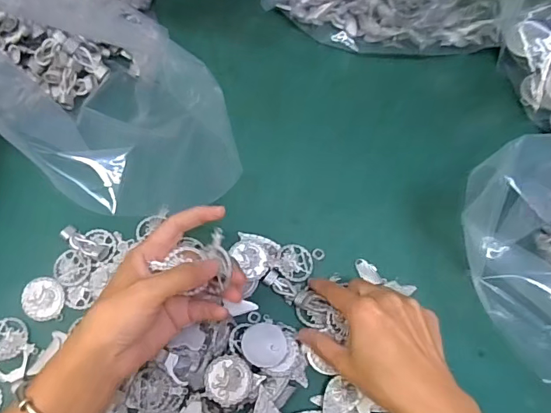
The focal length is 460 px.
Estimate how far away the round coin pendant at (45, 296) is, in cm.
40.0
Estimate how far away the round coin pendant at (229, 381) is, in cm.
37.0
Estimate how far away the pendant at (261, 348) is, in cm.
38.2
